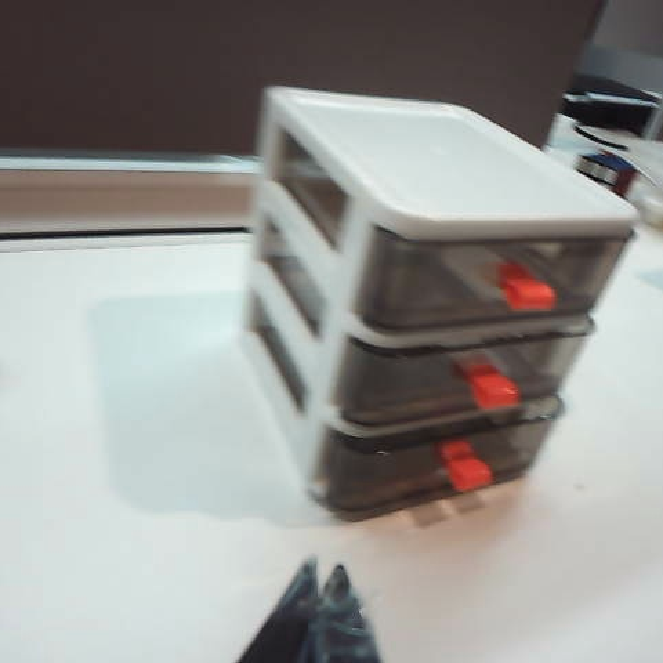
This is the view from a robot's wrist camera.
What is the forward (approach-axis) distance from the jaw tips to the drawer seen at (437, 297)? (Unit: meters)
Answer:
0.166 m
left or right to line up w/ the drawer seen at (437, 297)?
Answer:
right
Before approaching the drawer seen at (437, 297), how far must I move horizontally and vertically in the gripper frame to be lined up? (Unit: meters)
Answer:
right by 0.028 m / down by 0.032 m
